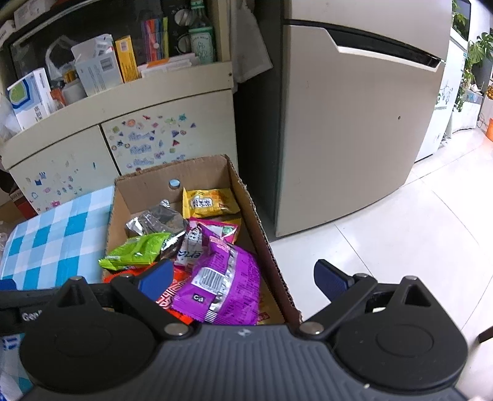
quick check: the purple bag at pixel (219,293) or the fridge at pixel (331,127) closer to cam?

The purple bag.

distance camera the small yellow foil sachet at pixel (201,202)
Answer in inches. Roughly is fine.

14 in.

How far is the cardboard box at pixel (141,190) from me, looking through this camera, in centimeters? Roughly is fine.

35 cm.

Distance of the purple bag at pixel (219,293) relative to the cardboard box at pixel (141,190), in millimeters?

232 mm.

